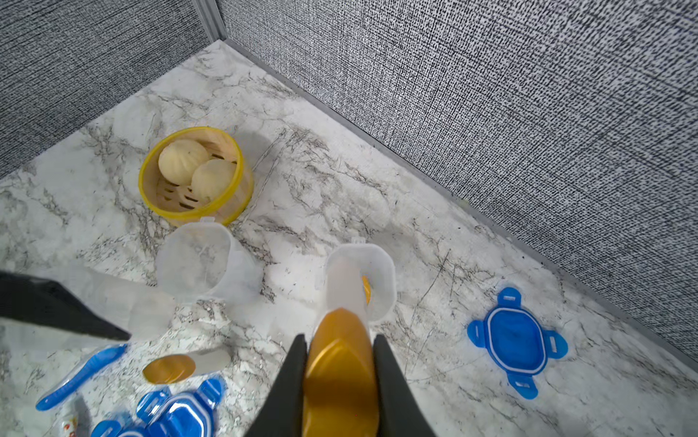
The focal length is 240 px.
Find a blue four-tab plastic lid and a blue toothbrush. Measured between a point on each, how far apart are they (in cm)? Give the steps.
Blue four-tab plastic lid: pixel (512, 335), depth ≈ 35.2 cm
Blue toothbrush: pixel (110, 354), depth ≈ 33.7 cm
Gap across the image ≈ 56.7 cm
Depth gap = 35.2 - 33.7 = 1.5 cm
Straight-line distance = sqrt(gap across the image^2 + depth gap^2) = sqrt(56.7^2 + 1.5^2) = 56.7 cm
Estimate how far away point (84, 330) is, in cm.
17.4
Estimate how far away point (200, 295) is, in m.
0.25
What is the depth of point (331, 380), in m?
0.07
